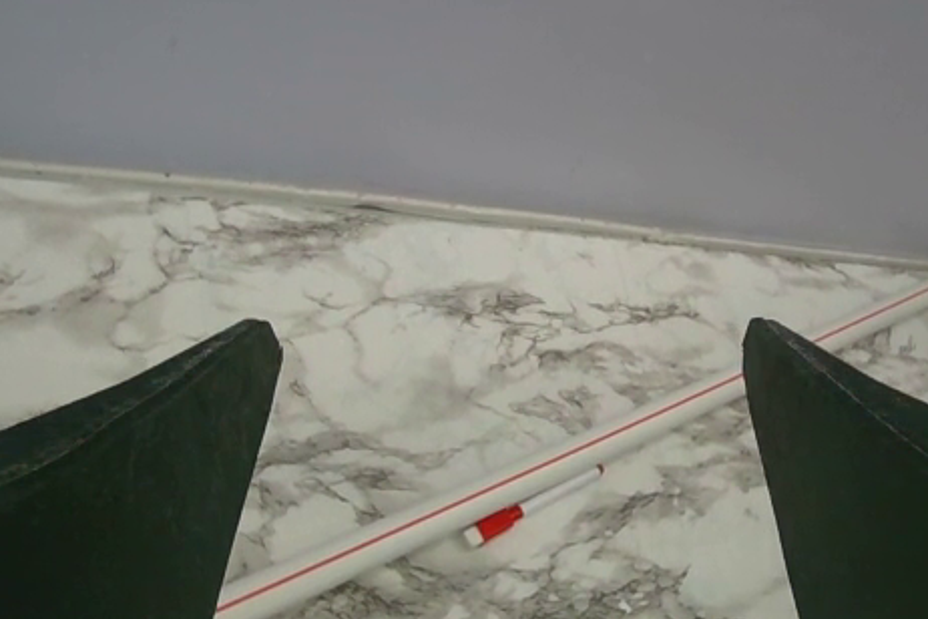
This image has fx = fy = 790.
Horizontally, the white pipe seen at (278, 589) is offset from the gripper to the left.
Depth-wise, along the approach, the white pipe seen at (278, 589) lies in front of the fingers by 0.045 metres.
